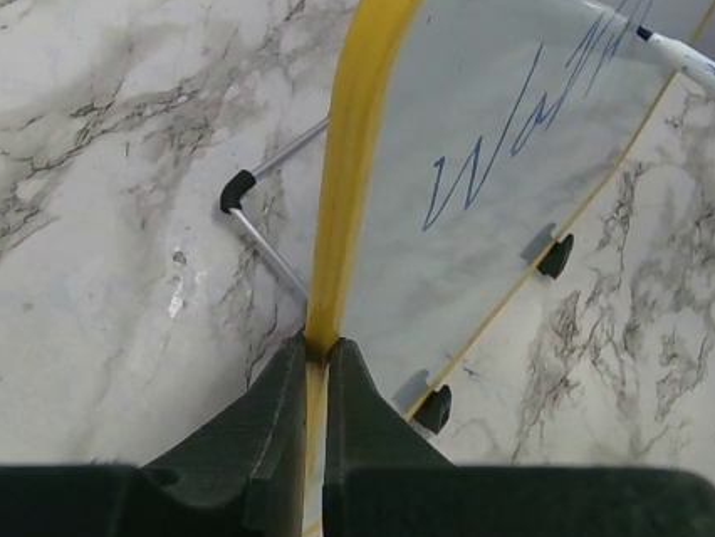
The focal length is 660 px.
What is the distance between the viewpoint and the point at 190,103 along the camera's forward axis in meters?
0.368

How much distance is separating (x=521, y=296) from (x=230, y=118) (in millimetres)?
210

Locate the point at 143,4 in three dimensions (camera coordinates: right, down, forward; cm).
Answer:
(-12.3, -15.2, 37.6)

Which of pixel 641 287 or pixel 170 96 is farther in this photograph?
pixel 641 287

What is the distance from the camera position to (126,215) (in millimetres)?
332

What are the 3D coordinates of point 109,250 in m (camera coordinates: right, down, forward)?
(-0.122, -0.009, 0.323)

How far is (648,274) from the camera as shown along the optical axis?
1.575 feet

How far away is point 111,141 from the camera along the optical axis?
1.120 ft

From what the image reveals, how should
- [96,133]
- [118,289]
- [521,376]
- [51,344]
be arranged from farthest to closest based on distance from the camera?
1. [521,376]
2. [96,133]
3. [118,289]
4. [51,344]

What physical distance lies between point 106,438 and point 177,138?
0.161m

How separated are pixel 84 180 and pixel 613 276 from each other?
34.9 centimetres

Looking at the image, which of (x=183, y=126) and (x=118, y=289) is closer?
(x=118, y=289)

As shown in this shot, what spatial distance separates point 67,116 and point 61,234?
6.5 cm

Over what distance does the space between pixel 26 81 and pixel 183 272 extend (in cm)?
12.7

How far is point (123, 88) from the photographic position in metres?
0.354

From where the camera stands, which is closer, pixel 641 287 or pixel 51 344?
pixel 51 344

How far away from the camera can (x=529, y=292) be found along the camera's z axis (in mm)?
426

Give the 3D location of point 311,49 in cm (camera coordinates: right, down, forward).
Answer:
(-2.9, -13.9, 41.6)

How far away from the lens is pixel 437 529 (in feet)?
0.103

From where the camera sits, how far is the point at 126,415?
0.990ft

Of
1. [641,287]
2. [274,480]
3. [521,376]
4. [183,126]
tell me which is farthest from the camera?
[641,287]

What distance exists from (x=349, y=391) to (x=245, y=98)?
1.010 ft

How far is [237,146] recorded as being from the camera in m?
0.371
